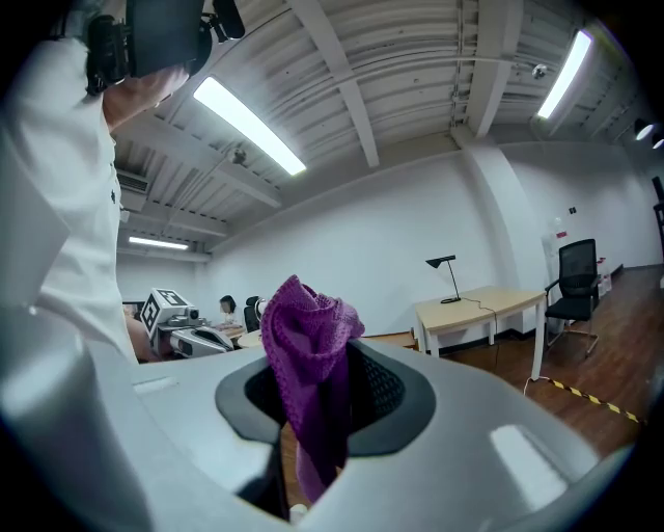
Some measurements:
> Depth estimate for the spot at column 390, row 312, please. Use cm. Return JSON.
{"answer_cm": 185}
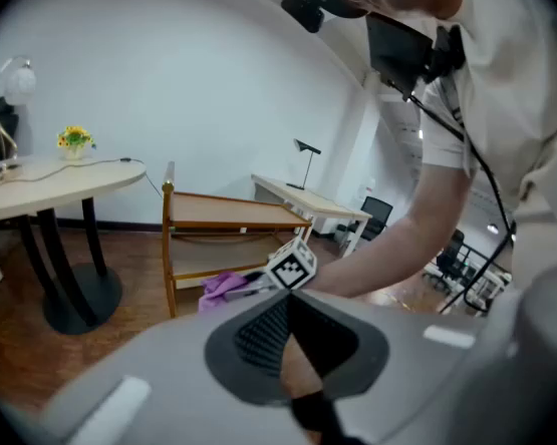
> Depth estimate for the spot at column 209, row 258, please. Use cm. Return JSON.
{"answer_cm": 59}
